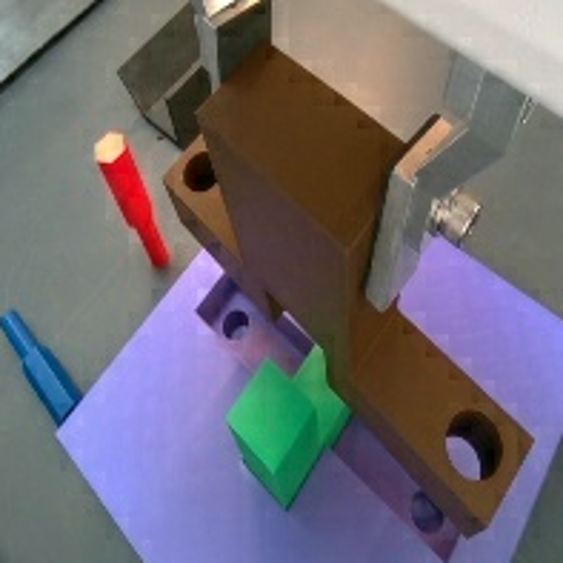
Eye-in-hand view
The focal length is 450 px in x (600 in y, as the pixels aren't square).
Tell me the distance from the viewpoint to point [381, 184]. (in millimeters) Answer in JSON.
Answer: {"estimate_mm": 131}
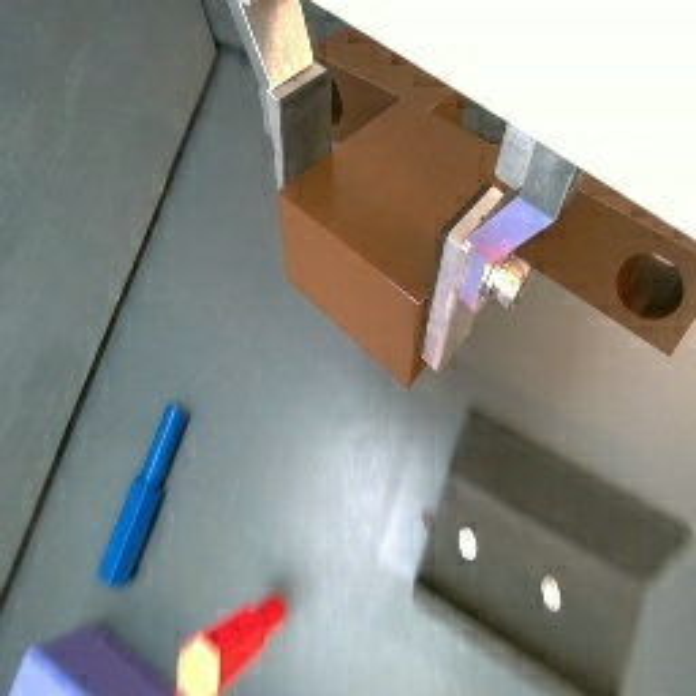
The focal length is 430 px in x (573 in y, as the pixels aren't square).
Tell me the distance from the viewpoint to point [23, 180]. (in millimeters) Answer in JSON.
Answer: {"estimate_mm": 297}
